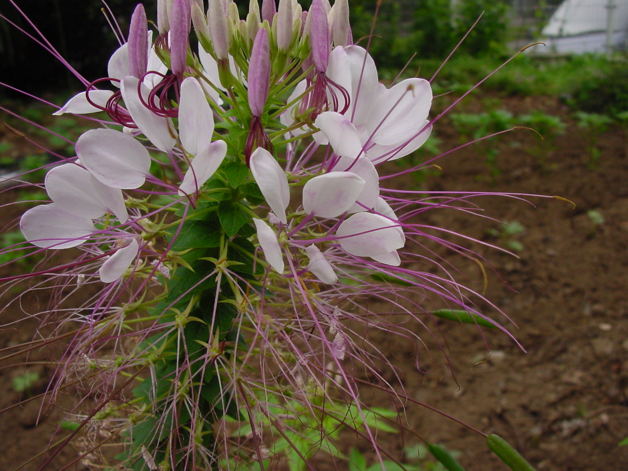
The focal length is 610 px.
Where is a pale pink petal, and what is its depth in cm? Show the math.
Pixel: (361, 85)
Opposite edges: (360, 47), (363, 125)
Size in pixels = √((363 - 360)² + (125 - 47)²) = 78 px
True size ≈ 2.7 cm
Depth = focal length × true size / size in pixels = 610 × 2.7 / 78 = 21.1 cm
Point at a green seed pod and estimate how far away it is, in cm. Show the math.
Pixel: (463, 317)
Opposite edges: (434, 311), (496, 325)
Size in pixels = √((496 - 434)² + (325 - 311)²) = 64 px
True size ≈ 2.5 cm
Depth = focal length × true size / size in pixels = 610 × 2.5 / 64 = 23.8 cm
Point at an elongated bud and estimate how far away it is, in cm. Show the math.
Pixel: (259, 73)
Opposite edges: (256, 116), (262, 27)
Size in pixels = √((262 - 256)² + (116 - 27)²) = 89 px
True size ≈ 2.8 cm
Depth = focal length × true size / size in pixels = 610 × 2.8 / 89 = 19.2 cm
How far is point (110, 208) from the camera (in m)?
0.210
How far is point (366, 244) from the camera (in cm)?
21.3
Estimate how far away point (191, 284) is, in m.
0.230
